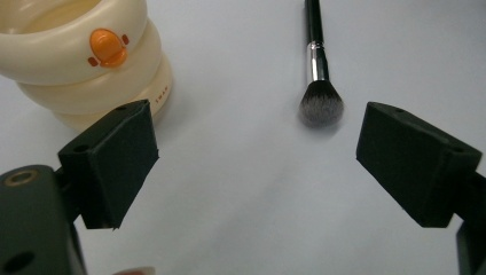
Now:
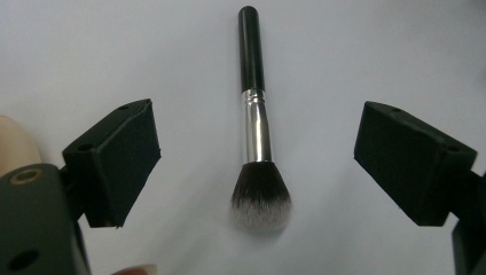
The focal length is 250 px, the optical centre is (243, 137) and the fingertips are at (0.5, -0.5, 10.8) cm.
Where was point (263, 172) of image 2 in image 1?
[324, 84]
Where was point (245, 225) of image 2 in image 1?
[312, 114]
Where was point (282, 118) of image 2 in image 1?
[335, 64]
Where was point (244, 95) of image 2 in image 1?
[309, 45]
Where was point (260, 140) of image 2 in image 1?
[321, 68]
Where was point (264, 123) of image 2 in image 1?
[324, 59]
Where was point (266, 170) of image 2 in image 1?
[326, 84]
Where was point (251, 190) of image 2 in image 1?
[317, 92]
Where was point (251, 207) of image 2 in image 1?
[317, 100]
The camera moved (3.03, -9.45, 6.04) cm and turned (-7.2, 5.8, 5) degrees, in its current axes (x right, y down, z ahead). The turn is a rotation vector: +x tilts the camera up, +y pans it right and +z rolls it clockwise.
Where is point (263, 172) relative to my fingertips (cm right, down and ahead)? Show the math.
In image 1: (324, 84)
Lens distortion: small
With the camera's turn undone = (324, 84) rotated by (7.2, -5.8, -5) degrees = (293, 46)
Parallax in y = 46 − 172 = -126 px
Pixels from centre = 46 − 137 = -91 px
Depth = (focal length × move down − pixels from centre × move ahead) / parallax = (250 × (-9.45) − (-91) × 6.04) / (-126) = (-2362.5 − (-549.64)) / (-126) = -1812.86 / (-126) = 14.4 cm
Right of the camera = (x − centre x) × depth / focal length = (263 − 243) × 14.4 / 250 = 1.2 cm
Down from the camera = (y − centre y) × depth / focal length = (172 − 137) × 14.4 / 250 = 2.0 cm
From the fingertips = (right, down, depth) − fingertips = (1.2, 2.0, 14.4) − (0.5, -0.5, 10.8) = (0.7, 2.5, 3.6) cm
If I closed now, would that point be between the fingertips? no
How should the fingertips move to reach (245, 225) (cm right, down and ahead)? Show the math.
In image 1: (312, 114)
Lens distortion: small
With the camera's turn undone = (312, 114) rotated by (7.2, -5.8, -5) degrees = (283, 78)
Parallax in y = 78 − 225 = -147 px
Pixels from centre = 78 − 137 = -59 px
Depth = (focal length × move down − pixels from centre × move ahead) / parallax = (250 × (-9.45) − (-59) × 6.04) / (-147) = (-2362.5 − (-356.36)) / (-147) = -2006.14 / (-147) = 13.6 cm
Right of the camera = (x − centre x) × depth / focal length = (245 − 243) × 13.6 / 250 = 0.1 cm
Down from the camera = (y − centre y) × depth / focal length = (225 − 137) × 13.6 / 250 = 4.8 cm
From the fingertips = (right, down, depth) − fingertips = (0.1, 4.8, 13.6) − (0.5, -0.5, 10.8) = (-0.4, 5.3, 2.8) cm
If I closed now, would that point be between the fingertips? no
